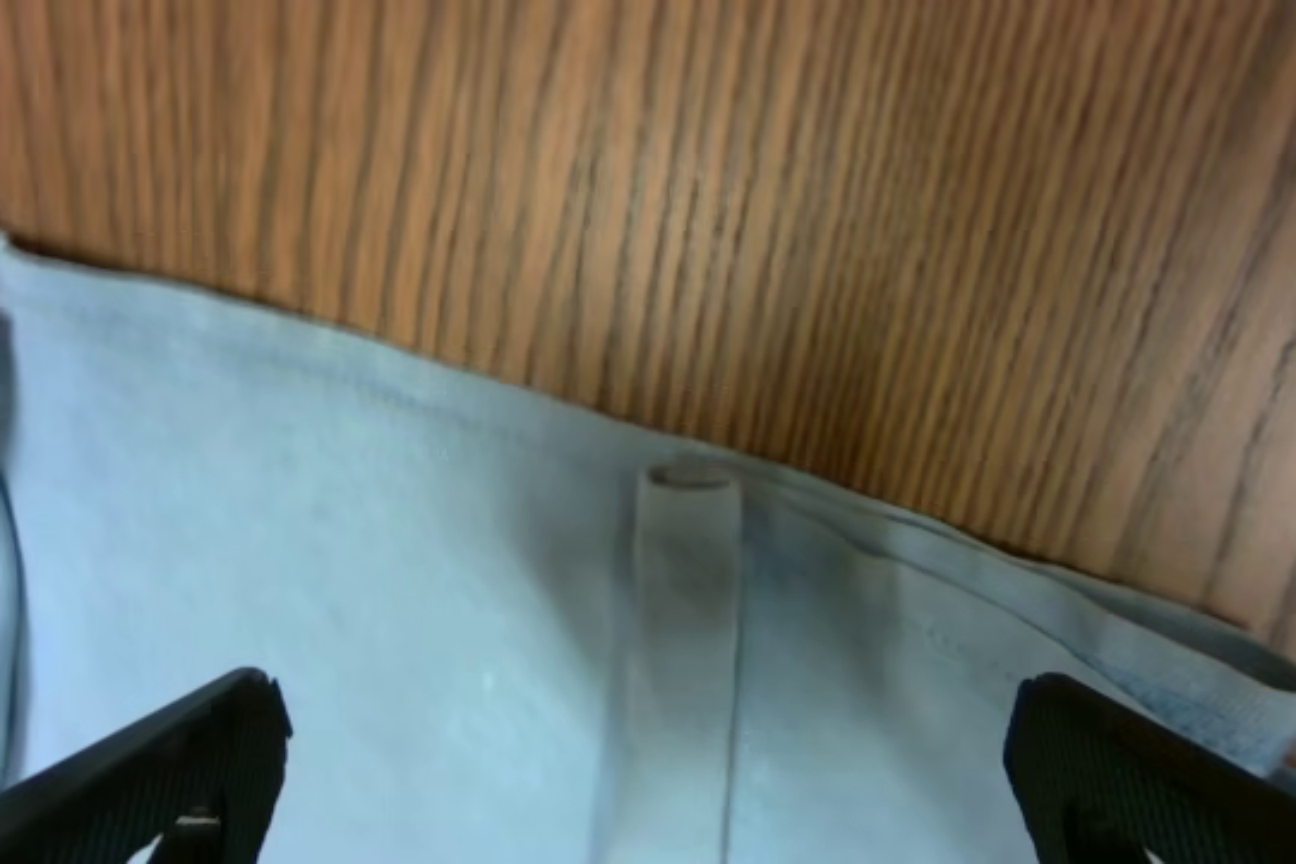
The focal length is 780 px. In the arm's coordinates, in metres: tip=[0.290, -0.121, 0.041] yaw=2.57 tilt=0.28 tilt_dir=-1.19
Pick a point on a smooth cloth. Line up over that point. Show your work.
Smooth cloth: pixel (630, 651)
Spot straight below the gripper: (709, 551)
Gap right in the picture ≈ -0.015 m
Gap up in the picture ≈ -0.023 m
Picture right, in the arm's axes = (cos(yaw), sin(yaw)) = (cos(2.57), sin(2.57)) = (-0.841, 0.541)
Picture up, in the arm's axes = (-sin(yaw), cos(yaw)) = (-0.541, -0.841)
Move = gap right · picture right + gap up · picture up = -0.015 · (-0.841, 0.541) + (-0.023) · (-0.541, -0.841) = (0.025, 0.011) m
New position = tip + move = (0.290, -0.121) + (0.025, 0.011) = (0.315, -0.110) m
Length of the move = √(0.025² + 0.011²) = 0.027 m
Lined up already (within 0.02 m)? 0.027 ≥ 0.02, so no
